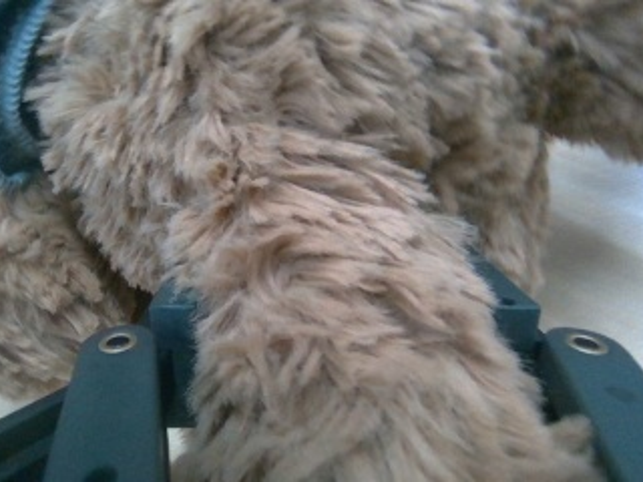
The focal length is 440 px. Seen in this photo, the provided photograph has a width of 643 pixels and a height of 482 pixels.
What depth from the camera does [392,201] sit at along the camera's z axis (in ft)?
0.248

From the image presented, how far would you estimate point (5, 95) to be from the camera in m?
0.101

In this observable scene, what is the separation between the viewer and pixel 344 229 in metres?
0.071

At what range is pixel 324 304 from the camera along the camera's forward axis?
66mm

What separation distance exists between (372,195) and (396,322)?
2.2 centimetres

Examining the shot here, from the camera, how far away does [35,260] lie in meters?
0.104

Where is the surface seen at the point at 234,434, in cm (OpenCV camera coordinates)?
(-1.2, 2.7, 6.1)

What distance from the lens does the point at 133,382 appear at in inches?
2.40

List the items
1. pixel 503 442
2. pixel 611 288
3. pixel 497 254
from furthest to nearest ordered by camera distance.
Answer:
pixel 611 288, pixel 497 254, pixel 503 442

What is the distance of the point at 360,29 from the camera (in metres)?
0.082

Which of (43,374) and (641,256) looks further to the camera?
(641,256)

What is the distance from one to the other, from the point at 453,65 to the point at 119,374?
82 millimetres

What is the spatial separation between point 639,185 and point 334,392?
6.05 inches

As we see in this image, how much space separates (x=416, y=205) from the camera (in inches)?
3.03

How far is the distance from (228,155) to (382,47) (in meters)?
0.035

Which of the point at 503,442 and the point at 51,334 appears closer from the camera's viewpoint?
the point at 503,442

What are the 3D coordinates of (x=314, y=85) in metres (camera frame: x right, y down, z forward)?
(-0.001, -0.028, 0.080)

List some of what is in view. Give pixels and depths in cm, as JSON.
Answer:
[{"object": "fur limb", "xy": [332, 332], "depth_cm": 6.3}]
